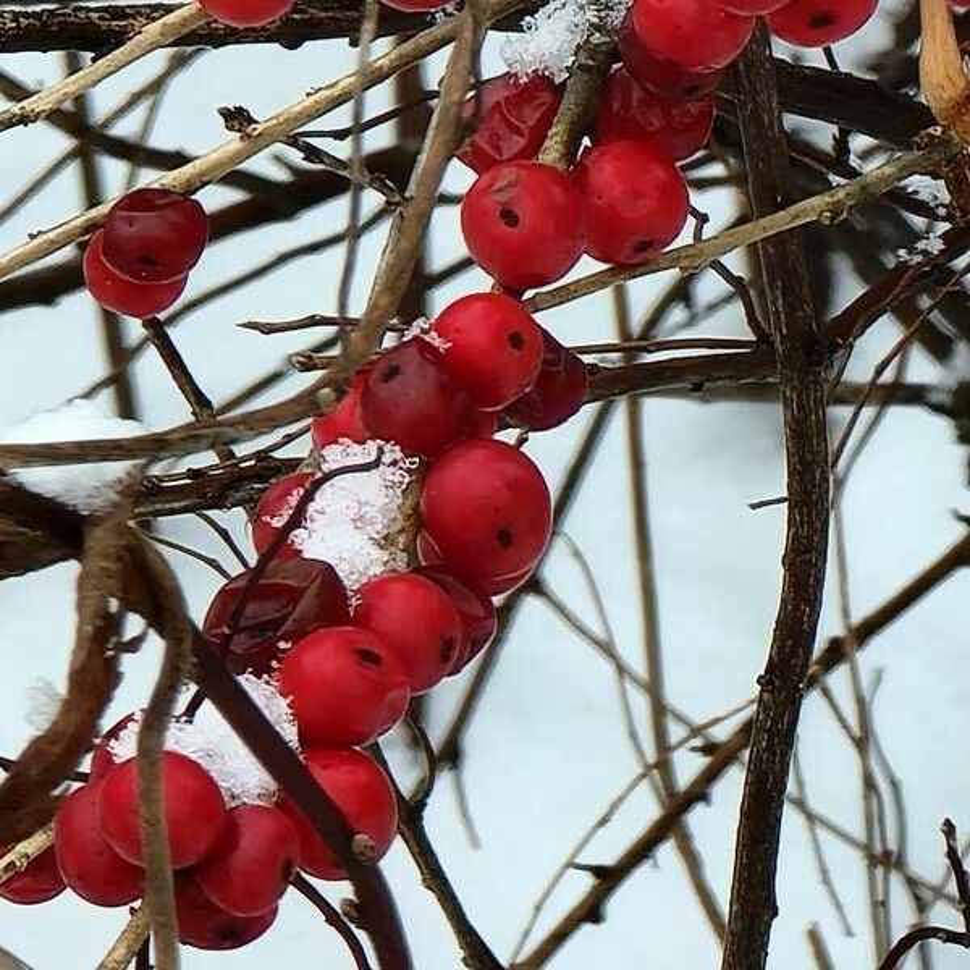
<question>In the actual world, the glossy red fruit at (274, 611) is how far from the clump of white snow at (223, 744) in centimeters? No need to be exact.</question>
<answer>1 cm</answer>
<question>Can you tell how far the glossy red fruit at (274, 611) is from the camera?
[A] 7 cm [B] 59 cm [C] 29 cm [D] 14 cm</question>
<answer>[D] 14 cm</answer>
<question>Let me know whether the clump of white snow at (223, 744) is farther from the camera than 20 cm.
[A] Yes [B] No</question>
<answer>[B] No</answer>
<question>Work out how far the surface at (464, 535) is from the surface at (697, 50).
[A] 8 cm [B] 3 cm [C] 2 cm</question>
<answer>[B] 3 cm</answer>
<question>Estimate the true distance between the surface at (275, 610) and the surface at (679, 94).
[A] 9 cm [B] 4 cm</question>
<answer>[B] 4 cm</answer>
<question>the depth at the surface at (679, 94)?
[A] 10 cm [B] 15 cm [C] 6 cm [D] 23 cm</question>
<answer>[B] 15 cm</answer>
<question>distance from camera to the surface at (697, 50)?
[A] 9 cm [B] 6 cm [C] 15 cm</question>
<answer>[C] 15 cm</answer>
